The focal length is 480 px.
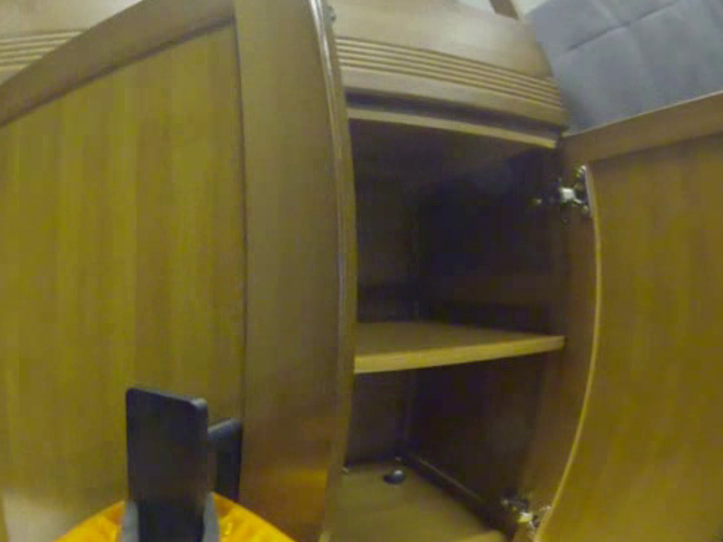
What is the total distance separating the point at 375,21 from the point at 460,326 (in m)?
0.43

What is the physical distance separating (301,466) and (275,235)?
92mm

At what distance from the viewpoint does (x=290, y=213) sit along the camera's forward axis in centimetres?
15.9

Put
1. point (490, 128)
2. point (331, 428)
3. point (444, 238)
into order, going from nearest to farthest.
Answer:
point (331, 428), point (490, 128), point (444, 238)

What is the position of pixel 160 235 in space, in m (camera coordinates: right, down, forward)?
(-0.081, -0.017, 0.178)

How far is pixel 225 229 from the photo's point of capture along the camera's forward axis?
17.1 centimetres

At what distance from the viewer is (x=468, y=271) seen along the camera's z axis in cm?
68.3

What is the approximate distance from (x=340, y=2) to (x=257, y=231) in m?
0.36

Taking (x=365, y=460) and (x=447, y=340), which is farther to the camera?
(x=365, y=460)

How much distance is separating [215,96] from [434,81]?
304 millimetres

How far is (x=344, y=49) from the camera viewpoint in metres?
0.39

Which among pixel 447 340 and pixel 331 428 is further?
pixel 447 340

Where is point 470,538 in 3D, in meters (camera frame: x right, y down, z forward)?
(0.184, 0.370, 0.512)

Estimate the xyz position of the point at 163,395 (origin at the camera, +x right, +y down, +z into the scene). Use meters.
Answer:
(-0.057, 0.044, 0.128)

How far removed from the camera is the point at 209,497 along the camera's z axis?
12.3 centimetres

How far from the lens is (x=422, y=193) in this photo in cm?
78.7

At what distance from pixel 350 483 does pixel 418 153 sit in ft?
1.84

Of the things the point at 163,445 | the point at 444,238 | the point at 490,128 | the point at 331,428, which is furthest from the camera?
the point at 444,238

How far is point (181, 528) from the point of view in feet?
0.39

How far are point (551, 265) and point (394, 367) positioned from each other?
0.807ft

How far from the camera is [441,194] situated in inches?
29.13

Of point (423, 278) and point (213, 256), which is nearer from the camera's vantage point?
point (213, 256)

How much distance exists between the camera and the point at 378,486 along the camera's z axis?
694mm
